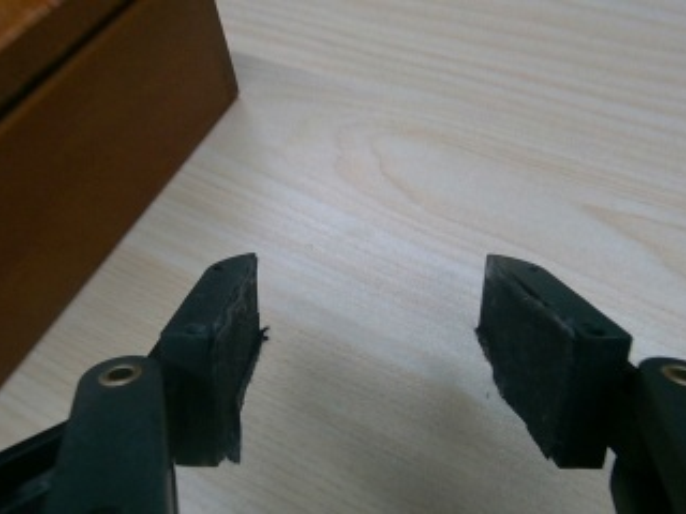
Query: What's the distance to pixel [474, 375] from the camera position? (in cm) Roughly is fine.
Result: 12 cm
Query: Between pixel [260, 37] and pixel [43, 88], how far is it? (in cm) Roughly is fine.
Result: 11 cm
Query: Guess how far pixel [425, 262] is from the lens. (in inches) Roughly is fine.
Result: 5 in
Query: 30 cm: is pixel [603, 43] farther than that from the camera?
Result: No
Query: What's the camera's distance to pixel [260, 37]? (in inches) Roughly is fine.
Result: 7 in
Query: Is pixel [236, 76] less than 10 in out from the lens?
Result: Yes
